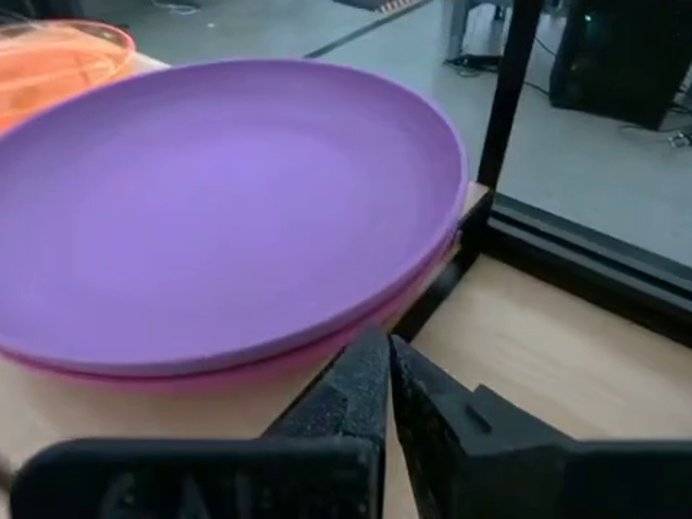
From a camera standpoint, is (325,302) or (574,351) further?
(574,351)

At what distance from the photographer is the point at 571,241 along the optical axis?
0.759 feet

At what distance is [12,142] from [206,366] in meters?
0.15

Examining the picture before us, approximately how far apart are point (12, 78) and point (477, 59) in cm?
243.9

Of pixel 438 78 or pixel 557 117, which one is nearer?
pixel 557 117

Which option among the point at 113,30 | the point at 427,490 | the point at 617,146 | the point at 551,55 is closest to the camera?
the point at 427,490

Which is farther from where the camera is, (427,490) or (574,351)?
(574,351)

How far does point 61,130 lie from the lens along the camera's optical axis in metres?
0.21

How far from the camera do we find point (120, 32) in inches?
13.30

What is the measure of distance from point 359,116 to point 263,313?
112mm

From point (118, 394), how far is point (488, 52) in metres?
2.68

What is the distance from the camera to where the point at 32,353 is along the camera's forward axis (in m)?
0.12

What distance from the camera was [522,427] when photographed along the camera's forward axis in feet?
0.20

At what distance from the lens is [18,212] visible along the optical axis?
7.25 inches

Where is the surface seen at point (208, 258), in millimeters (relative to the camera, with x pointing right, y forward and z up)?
(-54, 181, 0)

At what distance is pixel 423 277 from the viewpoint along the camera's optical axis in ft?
0.47

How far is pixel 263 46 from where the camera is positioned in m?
2.63

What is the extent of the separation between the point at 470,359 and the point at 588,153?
6.206 ft

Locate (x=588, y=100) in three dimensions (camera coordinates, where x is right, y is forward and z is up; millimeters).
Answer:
(1029, 1999, 675)

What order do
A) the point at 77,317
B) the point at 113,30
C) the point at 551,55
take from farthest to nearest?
1. the point at 551,55
2. the point at 113,30
3. the point at 77,317

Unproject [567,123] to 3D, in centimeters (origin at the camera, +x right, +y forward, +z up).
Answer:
(92.7, 197.7, 57.1)

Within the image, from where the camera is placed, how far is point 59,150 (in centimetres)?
21.0

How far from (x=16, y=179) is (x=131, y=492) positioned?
8.05 inches
